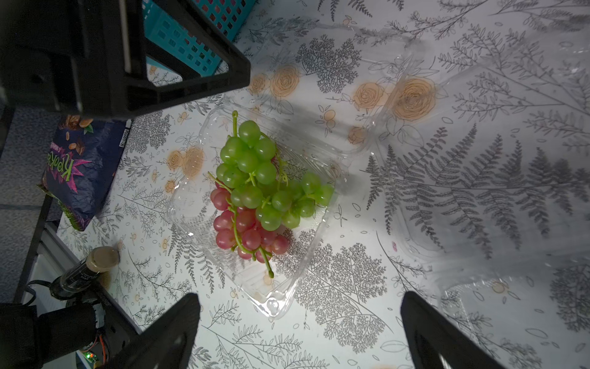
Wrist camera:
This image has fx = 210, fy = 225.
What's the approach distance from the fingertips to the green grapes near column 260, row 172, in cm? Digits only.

10.0

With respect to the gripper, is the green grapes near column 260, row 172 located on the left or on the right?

left

